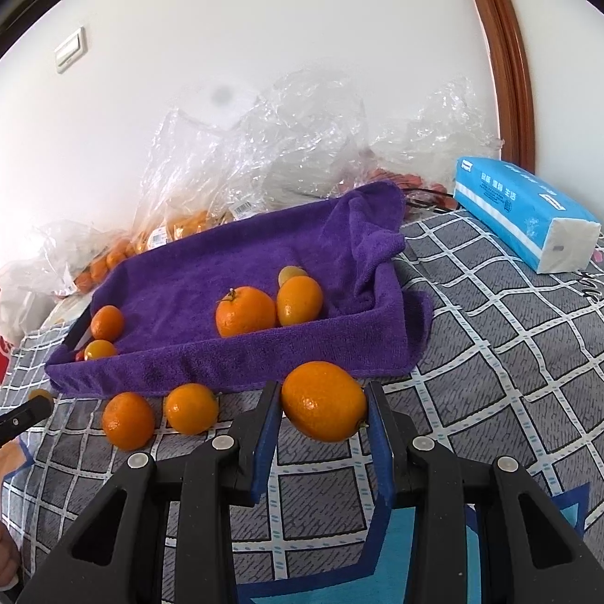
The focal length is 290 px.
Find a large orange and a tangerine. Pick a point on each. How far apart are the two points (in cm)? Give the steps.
Large orange: pixel (324, 401), depth ≈ 10.0 cm
Tangerine: pixel (246, 309), depth ≈ 17.8 cm
Difference in the image plane ≈ 6.0 cm
Depth difference = 17.8 - 10.0 = 7.8 cm
Straight-line distance = sqrt(difference in the image plane^2 + depth difference^2) = sqrt(6.0^2 + 7.8^2) = 9.8 cm
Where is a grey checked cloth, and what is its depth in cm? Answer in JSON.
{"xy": [564, 372], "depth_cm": 12.1}
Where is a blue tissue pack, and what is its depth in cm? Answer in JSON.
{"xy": [535, 219], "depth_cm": 16.9}
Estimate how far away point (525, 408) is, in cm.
10.6
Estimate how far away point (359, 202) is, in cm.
28.0
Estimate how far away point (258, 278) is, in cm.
26.5
